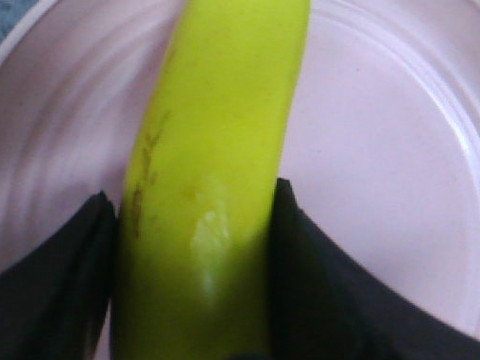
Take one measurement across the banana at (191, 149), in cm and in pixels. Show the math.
Physical span ≈ 3.8 cm
Opposite edges: (135, 142), (278, 160)
Apparent span = √((278 - 135)² + (160 - 142)²) = 144 px
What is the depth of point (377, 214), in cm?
16.1
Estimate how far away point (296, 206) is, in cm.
11.4
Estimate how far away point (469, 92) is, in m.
0.163
